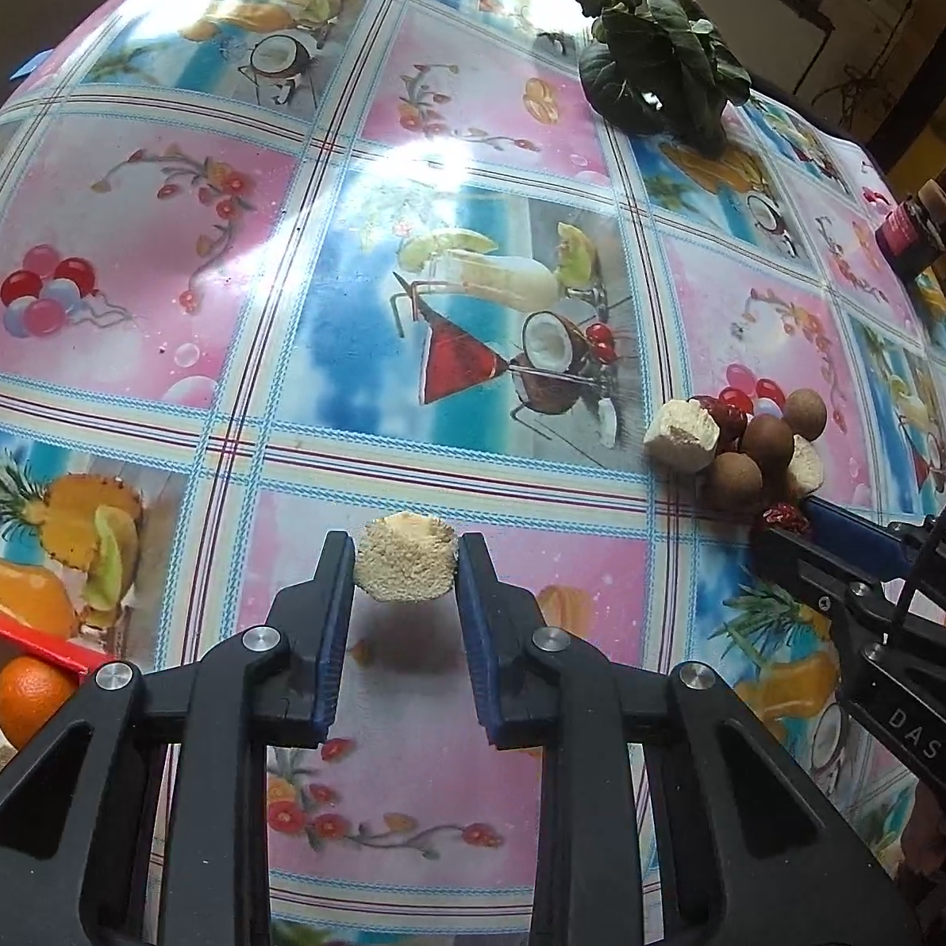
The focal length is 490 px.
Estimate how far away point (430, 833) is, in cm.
11.1
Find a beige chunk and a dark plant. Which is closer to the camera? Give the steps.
Beige chunk: pixel (405, 560), depth: about 11.6 cm
Dark plant: pixel (656, 66), depth: about 20.3 cm
Compare the depths: 11.6 < 20.3
Closer: beige chunk
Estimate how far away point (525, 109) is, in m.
0.227
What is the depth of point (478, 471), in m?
0.152
